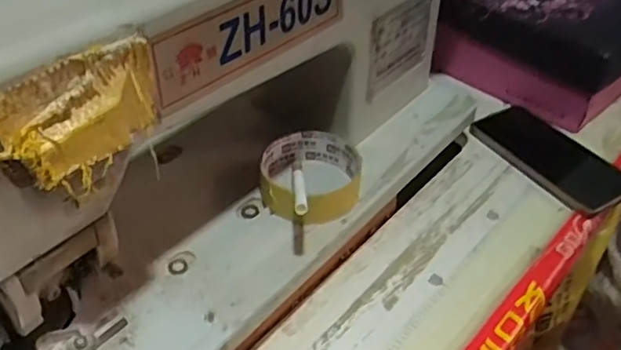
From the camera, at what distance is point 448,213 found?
1.831 ft

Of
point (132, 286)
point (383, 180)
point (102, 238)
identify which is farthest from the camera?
point (383, 180)

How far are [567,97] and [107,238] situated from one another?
0.502 m

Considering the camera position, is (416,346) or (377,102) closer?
(416,346)

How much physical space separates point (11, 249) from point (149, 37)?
129 millimetres

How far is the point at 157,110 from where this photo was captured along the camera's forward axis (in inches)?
13.33

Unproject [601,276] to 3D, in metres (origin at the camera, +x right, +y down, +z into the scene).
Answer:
(0.380, 0.132, 0.787)

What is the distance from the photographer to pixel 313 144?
0.516m

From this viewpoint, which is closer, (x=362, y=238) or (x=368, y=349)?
(x=368, y=349)

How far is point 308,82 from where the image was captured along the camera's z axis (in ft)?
1.688

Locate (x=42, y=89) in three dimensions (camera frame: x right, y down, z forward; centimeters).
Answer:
(-12.2, -3.9, 27.5)

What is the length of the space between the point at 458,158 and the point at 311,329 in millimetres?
270

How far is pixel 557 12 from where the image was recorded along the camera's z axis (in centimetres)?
68.0

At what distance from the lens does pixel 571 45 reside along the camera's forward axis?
66.5cm

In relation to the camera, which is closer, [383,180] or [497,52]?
[383,180]

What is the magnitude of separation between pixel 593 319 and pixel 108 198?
78.3cm

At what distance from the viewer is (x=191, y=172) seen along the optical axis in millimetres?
547

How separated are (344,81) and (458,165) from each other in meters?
0.189

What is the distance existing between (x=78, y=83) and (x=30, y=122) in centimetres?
2.8

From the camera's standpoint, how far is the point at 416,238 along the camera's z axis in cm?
54.3

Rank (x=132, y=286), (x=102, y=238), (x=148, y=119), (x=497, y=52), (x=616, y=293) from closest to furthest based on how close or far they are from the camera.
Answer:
(x=148, y=119)
(x=102, y=238)
(x=132, y=286)
(x=497, y=52)
(x=616, y=293)

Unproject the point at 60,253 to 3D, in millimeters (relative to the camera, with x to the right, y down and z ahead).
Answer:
(-143, 45, 347)

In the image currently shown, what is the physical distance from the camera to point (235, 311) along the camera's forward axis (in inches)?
15.98
